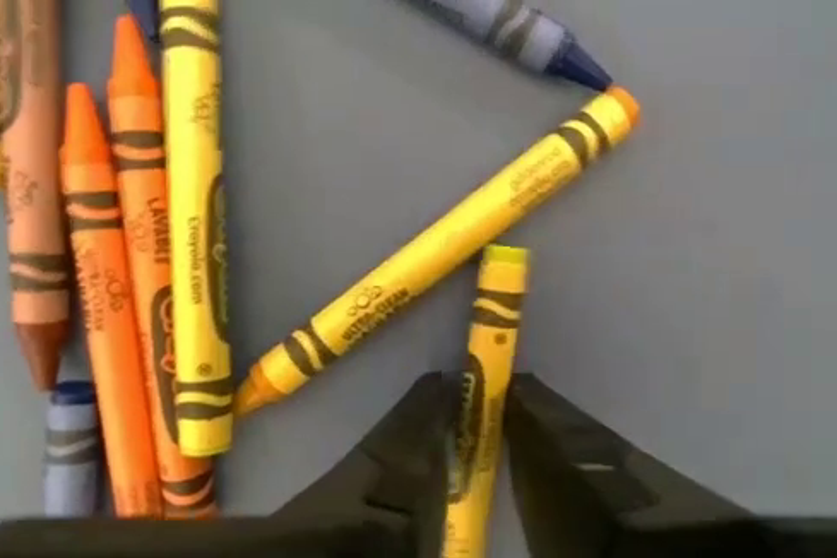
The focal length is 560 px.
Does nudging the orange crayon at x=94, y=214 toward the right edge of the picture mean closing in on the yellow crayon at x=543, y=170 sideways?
yes
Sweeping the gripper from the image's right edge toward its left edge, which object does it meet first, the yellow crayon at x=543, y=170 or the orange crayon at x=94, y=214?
the yellow crayon
